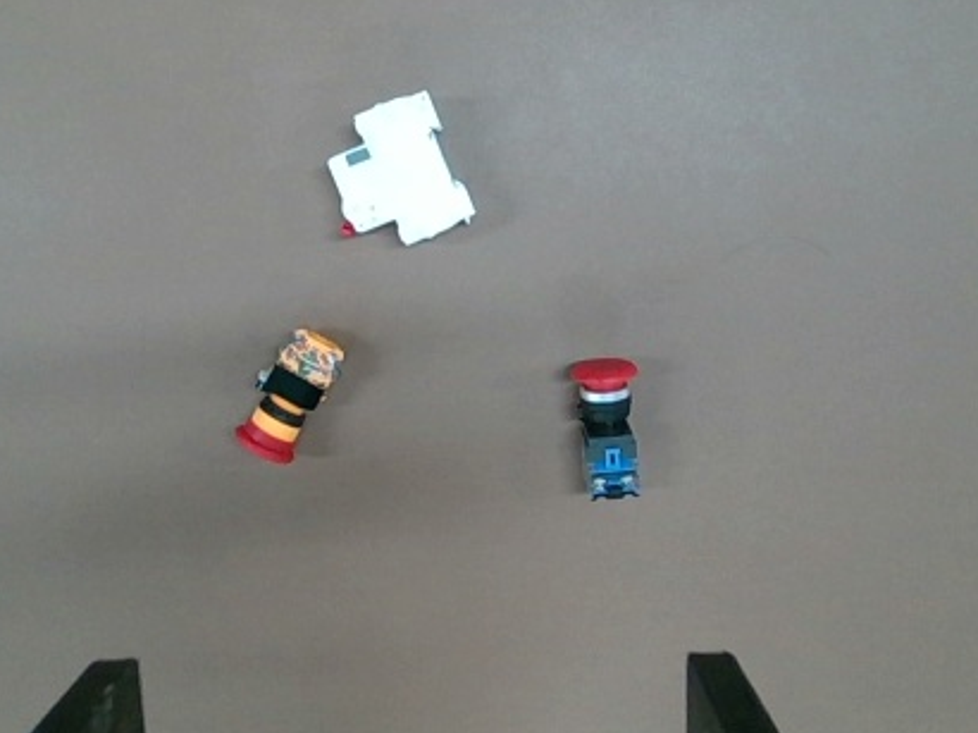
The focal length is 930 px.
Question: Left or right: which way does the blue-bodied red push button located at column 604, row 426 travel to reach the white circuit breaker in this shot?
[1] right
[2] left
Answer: 2

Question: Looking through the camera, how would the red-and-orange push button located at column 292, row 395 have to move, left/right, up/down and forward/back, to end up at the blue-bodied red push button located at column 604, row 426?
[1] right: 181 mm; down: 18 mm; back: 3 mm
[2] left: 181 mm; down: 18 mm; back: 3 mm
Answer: 1

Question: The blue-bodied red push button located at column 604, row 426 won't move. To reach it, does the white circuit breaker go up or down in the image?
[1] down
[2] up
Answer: 1

